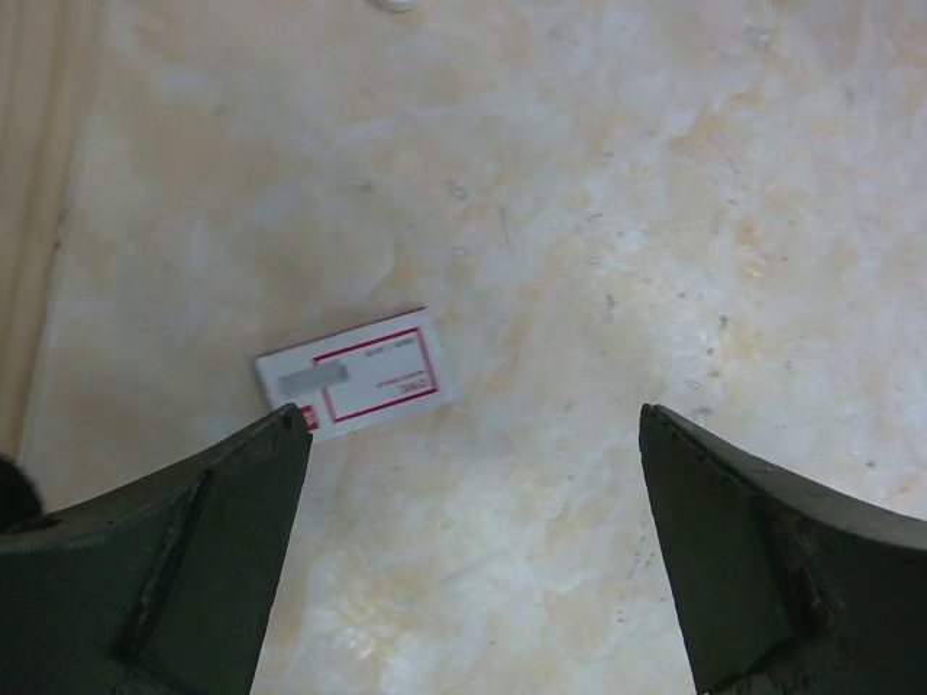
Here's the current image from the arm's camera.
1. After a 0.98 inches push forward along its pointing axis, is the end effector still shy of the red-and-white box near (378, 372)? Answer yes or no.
yes
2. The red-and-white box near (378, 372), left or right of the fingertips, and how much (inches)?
1.5 inches left or so.
